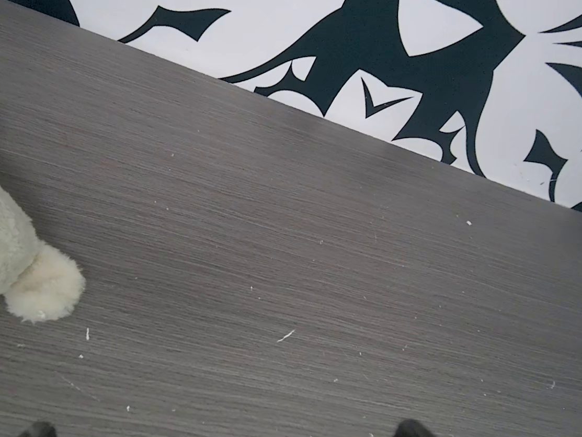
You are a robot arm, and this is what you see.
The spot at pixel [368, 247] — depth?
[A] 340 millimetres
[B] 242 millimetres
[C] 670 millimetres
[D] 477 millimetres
D
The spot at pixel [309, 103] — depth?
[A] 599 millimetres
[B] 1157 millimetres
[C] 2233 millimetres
A
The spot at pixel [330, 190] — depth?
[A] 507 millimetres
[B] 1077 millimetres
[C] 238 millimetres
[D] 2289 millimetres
A
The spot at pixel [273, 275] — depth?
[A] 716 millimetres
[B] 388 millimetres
B
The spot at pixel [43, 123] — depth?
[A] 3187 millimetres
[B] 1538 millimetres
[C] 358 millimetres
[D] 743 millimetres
C
